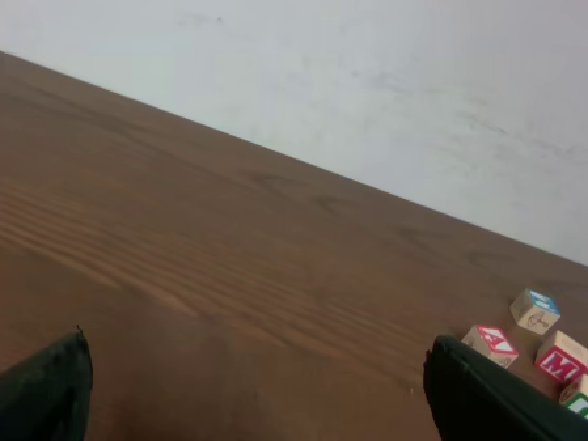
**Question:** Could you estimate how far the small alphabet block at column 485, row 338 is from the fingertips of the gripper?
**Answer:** Distance is 0.332 metres.

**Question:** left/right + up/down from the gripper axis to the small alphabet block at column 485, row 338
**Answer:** Shift 0.190 metres right and 0.185 metres down.

